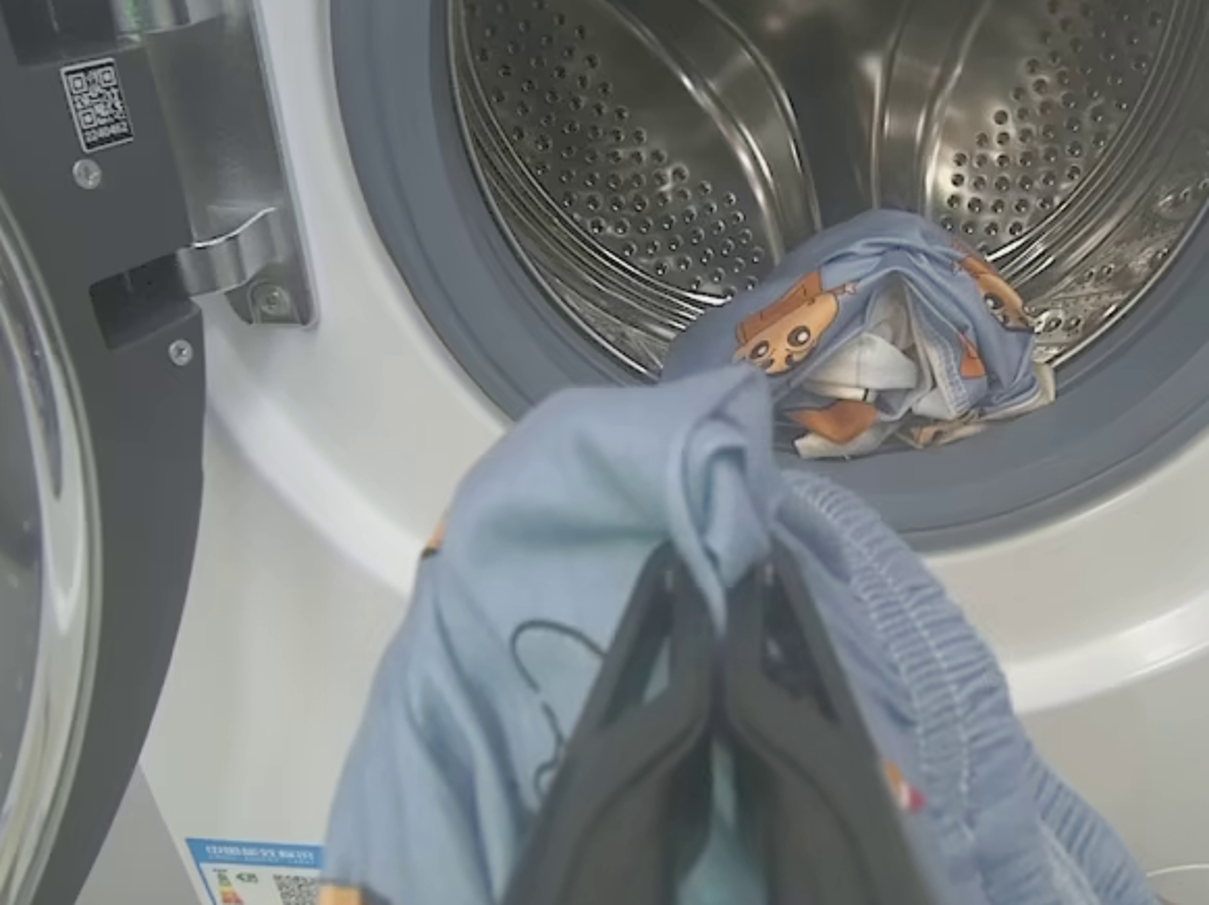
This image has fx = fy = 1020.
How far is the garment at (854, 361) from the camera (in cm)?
42.1
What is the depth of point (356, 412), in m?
0.371
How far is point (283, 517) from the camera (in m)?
0.372
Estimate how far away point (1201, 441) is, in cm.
38.3
